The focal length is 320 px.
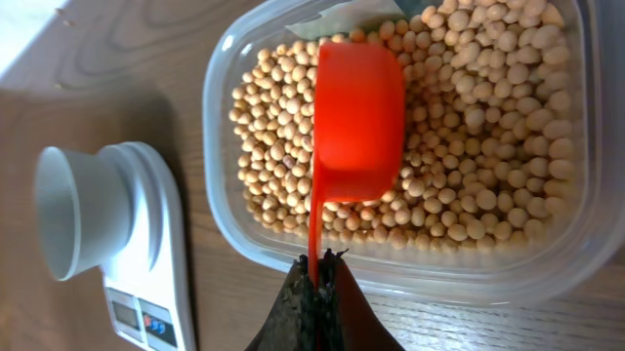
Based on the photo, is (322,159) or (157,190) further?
(157,190)

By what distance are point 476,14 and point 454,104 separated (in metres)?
0.030

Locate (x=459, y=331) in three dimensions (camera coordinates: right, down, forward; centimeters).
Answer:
(7.8, 8.2, 16.3)

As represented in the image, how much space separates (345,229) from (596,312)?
0.109m

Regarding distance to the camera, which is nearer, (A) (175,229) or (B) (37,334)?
(A) (175,229)

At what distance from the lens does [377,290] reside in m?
0.118

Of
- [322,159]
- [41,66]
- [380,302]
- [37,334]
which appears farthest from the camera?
[37,334]

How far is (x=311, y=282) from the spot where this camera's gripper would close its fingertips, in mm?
13

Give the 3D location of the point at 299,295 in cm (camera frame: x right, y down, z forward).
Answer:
(-0.2, 2.9, 7.6)

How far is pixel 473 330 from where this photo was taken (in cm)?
15.9

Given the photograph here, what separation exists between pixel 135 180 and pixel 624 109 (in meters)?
0.313

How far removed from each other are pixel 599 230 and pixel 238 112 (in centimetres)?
14.4

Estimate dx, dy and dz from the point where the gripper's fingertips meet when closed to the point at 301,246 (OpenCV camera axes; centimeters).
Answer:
(-0.3, -0.2, 4.9)

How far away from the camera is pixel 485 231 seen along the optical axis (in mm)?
107

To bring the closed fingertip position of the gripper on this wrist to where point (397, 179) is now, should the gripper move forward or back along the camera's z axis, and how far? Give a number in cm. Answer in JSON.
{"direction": "forward", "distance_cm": 3.2}

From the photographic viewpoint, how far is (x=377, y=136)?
97 millimetres

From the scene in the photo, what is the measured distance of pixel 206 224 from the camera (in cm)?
28.6

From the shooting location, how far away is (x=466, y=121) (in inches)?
4.38

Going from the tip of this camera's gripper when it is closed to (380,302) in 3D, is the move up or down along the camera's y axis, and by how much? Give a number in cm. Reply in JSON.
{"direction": "down", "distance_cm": 4.2}

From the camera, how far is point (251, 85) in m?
0.157

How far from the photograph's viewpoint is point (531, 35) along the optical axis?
0.096m

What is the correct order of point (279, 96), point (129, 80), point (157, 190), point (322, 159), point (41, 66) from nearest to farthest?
point (322, 159)
point (279, 96)
point (157, 190)
point (129, 80)
point (41, 66)

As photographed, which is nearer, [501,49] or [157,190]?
[501,49]

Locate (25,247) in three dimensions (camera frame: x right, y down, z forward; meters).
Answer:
(-0.602, 0.156, 0.666)

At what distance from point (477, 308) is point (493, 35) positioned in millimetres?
128

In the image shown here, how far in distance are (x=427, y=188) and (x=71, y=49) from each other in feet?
1.842

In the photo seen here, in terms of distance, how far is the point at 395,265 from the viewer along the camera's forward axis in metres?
0.117
